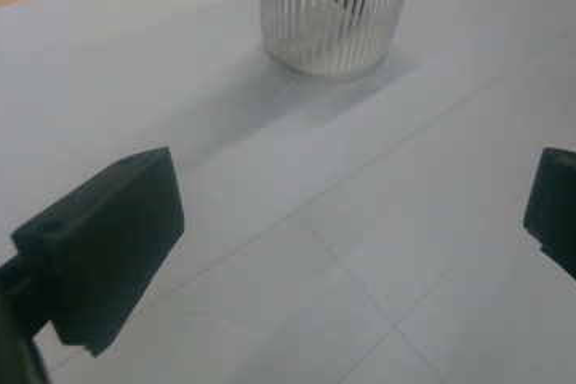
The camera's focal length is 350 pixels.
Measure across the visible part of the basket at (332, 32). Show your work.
Physical size ≈ 11.1 cm
Edges: (263, 39), (391, 39)
Apparent size = 391 − 263 = 128 px
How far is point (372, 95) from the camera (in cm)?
30.1
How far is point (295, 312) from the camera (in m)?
0.193
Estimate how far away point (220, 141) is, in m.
0.250
